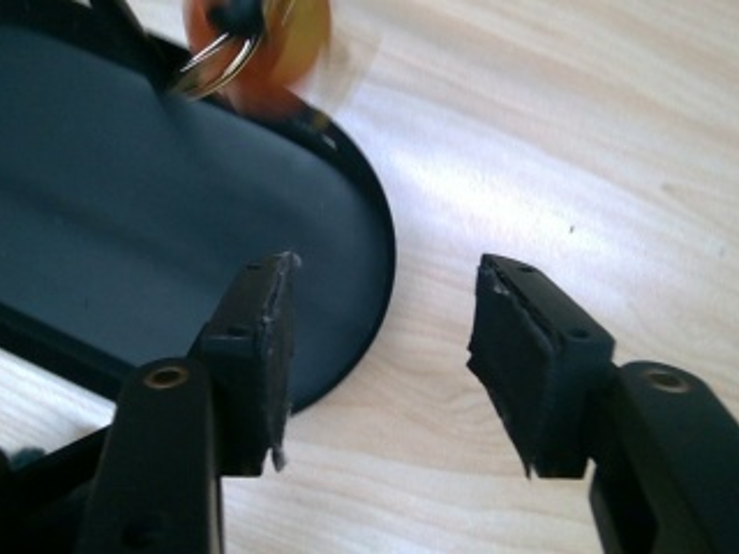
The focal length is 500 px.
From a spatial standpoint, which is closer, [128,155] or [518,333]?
[518,333]

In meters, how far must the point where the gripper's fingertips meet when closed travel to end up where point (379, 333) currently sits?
0.135

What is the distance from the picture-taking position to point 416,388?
24.5 centimetres

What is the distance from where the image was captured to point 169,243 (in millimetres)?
242

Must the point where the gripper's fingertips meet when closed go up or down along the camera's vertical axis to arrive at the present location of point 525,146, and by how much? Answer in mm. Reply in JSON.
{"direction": "up", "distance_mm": 73}

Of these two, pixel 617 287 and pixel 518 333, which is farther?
pixel 617 287

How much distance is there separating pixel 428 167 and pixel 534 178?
5.4cm

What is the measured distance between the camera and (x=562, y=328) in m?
0.077

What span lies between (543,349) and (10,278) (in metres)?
0.258

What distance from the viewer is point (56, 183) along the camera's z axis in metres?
0.241

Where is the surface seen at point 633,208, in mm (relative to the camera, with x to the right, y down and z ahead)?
(133, -34, 259)

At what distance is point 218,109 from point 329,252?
0.302 ft

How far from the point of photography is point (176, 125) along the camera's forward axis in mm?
247

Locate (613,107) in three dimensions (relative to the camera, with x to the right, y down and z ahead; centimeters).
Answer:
(12.5, -8.7, 26.4)

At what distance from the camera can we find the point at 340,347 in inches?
9.54

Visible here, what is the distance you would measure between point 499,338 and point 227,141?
19.6cm

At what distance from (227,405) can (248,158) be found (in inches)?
7.68

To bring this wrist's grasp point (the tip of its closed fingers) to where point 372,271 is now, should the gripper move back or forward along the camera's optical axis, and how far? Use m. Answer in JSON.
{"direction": "forward", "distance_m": 0.134}

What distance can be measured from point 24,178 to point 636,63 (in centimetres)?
31.8

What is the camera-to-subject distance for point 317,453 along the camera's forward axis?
239mm

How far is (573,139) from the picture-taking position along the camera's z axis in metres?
0.261

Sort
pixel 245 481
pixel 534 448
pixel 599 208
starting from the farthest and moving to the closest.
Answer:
pixel 599 208
pixel 245 481
pixel 534 448

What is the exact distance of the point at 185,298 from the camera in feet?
0.789

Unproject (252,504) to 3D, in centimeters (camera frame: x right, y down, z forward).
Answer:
(-5.6, 10.8, 23.6)

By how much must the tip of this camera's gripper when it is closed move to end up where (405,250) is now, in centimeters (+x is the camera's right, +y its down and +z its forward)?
(1.5, -2.0, 13.8)

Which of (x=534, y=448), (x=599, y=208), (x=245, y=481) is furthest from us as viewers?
(x=599, y=208)
